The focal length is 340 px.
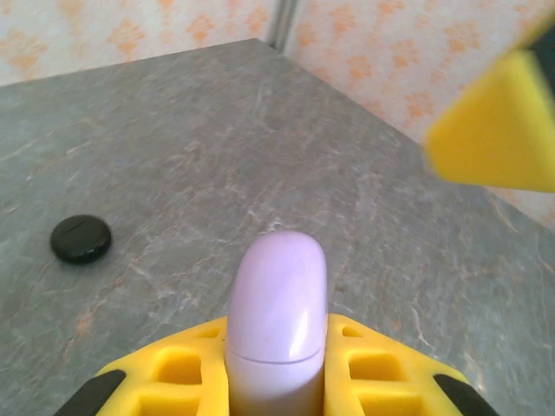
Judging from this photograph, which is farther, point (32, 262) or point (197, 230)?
point (197, 230)

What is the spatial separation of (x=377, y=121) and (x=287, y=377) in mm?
614

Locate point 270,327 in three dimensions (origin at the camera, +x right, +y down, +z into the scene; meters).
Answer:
(-0.001, 0.022, 0.062)

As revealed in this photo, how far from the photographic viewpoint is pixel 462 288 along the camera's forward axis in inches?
15.68

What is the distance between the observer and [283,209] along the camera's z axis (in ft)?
1.344

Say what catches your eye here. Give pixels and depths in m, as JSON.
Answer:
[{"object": "table", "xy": [260, 130], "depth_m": 0.506}, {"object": "lavender case", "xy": [277, 315], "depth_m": 0.063}]

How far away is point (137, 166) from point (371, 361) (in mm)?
381

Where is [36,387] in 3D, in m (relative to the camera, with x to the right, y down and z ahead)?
(-0.165, 0.125, 0.236)

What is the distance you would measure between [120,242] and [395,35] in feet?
1.868

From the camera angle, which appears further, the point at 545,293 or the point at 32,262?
the point at 545,293

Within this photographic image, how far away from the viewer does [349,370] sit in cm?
6.8

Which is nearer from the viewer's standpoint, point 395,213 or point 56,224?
point 56,224

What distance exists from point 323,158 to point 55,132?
0.346m

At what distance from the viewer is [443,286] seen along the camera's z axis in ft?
1.286

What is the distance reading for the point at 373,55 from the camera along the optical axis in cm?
64.2

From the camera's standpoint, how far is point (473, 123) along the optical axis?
0.300ft

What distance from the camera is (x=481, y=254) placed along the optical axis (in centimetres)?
44.6

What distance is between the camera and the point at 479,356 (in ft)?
1.121
